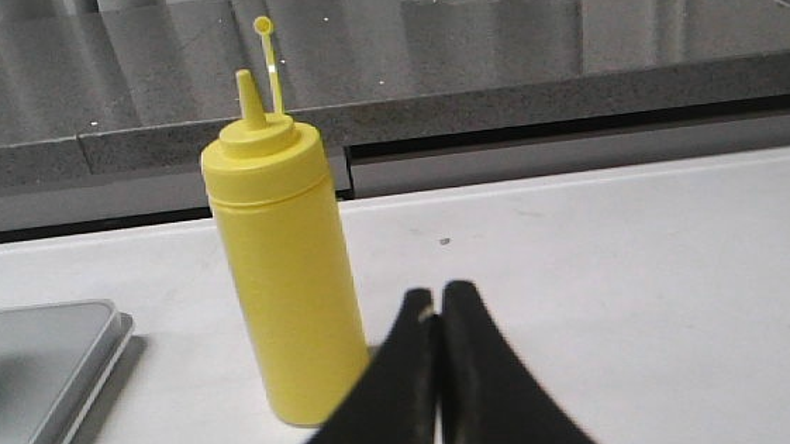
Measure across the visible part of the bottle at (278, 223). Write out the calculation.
Real size ≈ 5.9 cm
Edges: (222, 239), (337, 207)
Size in pixels = sqrt((337 - 222)^2 + (239 - 207)^2) = 119 px
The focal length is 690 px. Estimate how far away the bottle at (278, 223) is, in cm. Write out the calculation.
Depth = focal length * real size / size in pixels = 690 * 5.9 / 119 = 34.2 cm
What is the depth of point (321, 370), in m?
0.378
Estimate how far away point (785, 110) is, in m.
0.625
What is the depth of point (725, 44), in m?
0.620
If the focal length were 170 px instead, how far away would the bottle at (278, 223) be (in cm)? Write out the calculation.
Depth = focal length * real size / size in pixels = 170 * 5.9 / 119 = 8.4 cm
